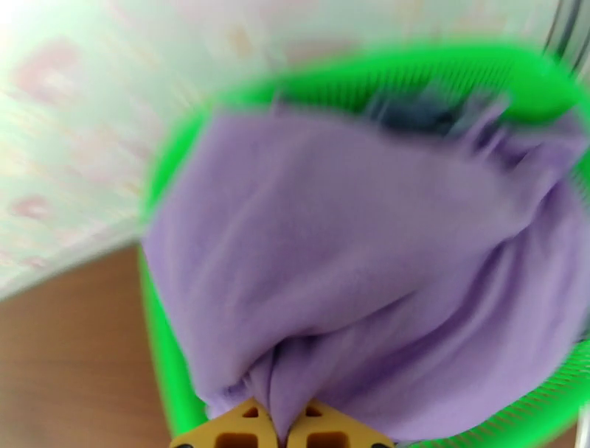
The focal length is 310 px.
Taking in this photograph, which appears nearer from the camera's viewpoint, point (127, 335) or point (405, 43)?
point (405, 43)

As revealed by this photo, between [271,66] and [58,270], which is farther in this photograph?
[58,270]

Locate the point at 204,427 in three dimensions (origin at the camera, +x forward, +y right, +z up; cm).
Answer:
(6.7, -2.1, -4.6)

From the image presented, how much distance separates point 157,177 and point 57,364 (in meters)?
0.33

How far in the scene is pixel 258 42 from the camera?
0.16 m

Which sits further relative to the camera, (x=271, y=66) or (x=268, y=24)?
(x=271, y=66)

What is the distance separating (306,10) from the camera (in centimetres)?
14.3

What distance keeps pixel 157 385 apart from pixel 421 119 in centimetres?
32.9

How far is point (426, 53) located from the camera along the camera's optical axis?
16.3cm

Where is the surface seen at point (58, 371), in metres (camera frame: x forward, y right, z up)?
(0.307, -0.320, -0.177)

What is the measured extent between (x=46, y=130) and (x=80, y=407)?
1.095ft

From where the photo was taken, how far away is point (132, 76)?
0.527 ft

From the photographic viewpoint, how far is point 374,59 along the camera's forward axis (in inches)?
6.74

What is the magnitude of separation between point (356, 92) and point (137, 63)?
0.15m

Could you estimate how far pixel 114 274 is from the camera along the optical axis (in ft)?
1.02

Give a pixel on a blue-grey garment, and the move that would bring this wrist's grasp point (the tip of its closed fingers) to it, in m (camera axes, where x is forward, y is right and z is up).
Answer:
(417, 115), offset (0.096, 0.086, 0.138)

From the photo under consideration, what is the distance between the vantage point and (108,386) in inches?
11.10

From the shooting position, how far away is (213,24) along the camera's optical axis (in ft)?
0.46

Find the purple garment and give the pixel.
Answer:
(354, 257)
